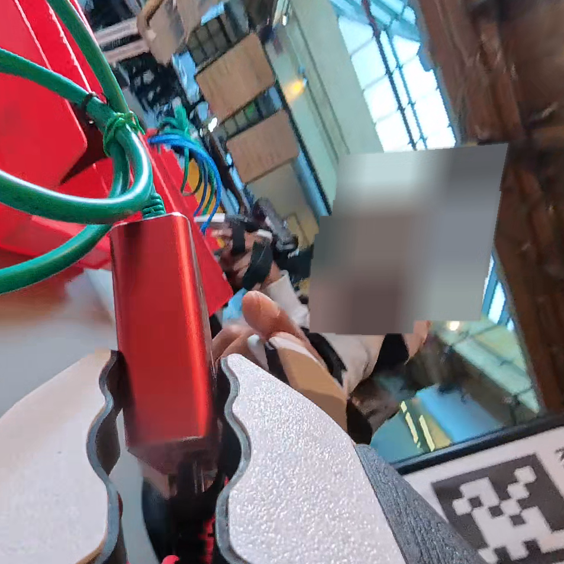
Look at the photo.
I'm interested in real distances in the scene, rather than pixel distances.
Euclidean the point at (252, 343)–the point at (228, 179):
3375 mm
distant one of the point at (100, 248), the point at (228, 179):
the point at (228, 179)
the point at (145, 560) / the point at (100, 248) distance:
240 mm
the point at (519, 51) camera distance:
5132 mm
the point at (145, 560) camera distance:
287 mm
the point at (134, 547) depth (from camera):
280 mm
